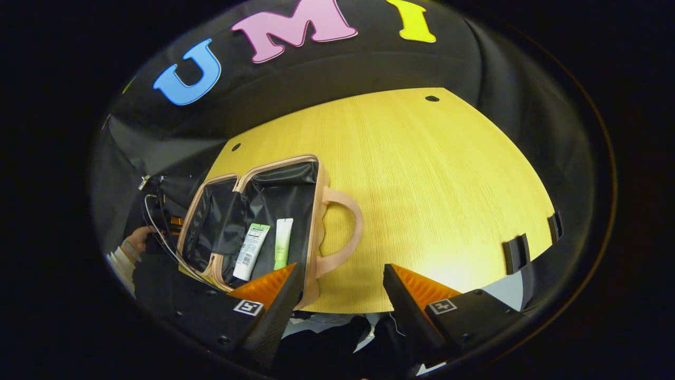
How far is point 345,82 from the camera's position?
0.486 meters

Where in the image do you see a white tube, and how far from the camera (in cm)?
(251, 250), 30.6 cm

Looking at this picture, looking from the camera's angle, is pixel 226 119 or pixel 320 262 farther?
pixel 226 119

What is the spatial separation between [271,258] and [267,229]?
7.3 cm

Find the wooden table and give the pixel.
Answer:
[437, 196]

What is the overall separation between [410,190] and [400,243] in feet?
0.378

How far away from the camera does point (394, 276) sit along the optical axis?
0.374ft

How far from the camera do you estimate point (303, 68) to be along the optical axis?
0.404 meters

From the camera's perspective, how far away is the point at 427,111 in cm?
42.3

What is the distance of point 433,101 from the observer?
443 mm

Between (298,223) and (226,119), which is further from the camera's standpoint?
(226,119)

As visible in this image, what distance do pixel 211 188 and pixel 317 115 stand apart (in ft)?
1.524

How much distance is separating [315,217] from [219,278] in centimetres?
30.2

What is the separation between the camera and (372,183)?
1.100ft

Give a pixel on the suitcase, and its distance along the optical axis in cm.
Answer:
(263,221), 35.8 cm

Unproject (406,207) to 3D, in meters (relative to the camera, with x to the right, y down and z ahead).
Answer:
(0.123, 0.027, 0.286)

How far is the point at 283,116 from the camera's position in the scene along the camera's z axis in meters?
0.634

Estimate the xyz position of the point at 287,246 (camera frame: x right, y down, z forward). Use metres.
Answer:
(-0.098, 0.115, 0.307)

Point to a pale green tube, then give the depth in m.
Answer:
[283, 243], 0.307 m

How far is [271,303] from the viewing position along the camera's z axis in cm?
7.6

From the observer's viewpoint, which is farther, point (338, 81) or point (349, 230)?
point (338, 81)
